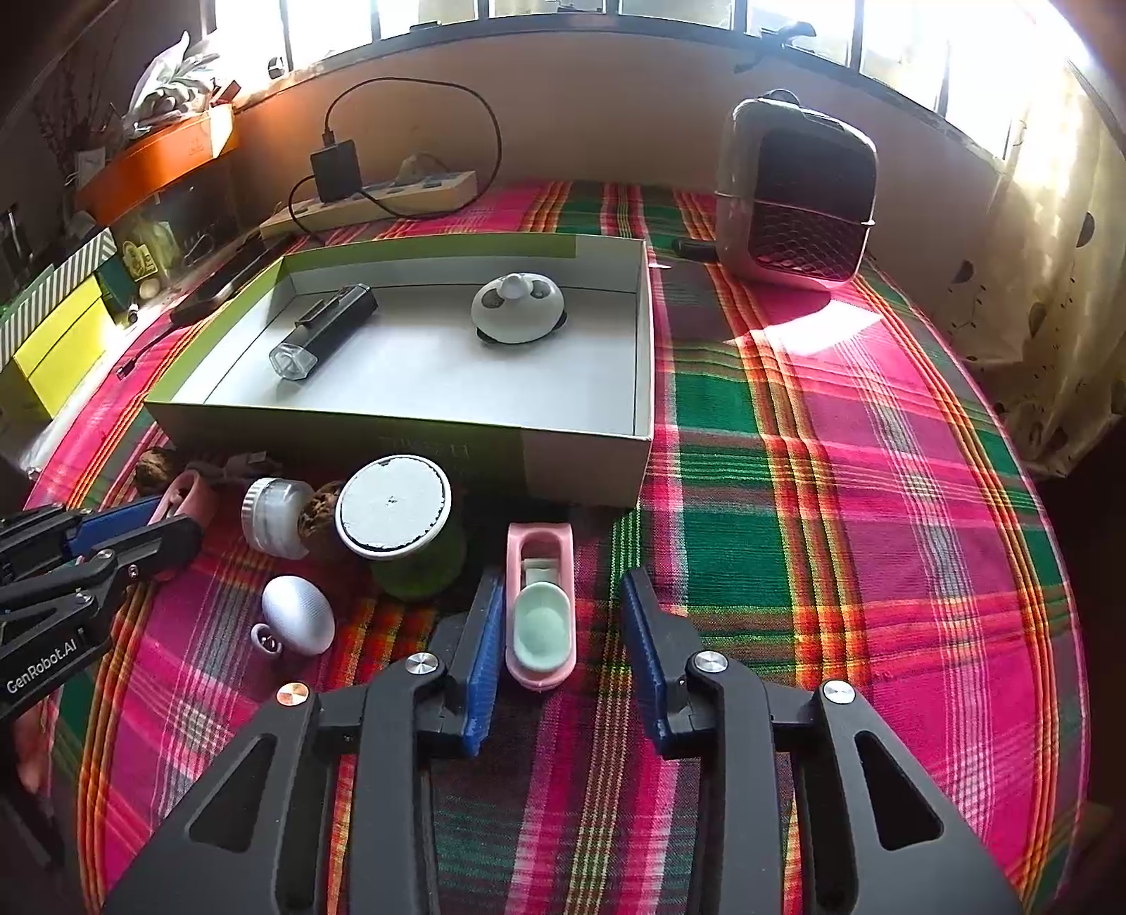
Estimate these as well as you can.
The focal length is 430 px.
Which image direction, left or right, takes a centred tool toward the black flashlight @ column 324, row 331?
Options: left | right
left
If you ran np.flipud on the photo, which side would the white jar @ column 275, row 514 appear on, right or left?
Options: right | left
left
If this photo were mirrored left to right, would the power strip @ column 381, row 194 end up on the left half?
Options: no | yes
no
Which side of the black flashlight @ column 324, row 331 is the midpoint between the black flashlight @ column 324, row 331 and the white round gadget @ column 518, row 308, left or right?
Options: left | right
right
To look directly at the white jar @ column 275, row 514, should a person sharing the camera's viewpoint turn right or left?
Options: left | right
left
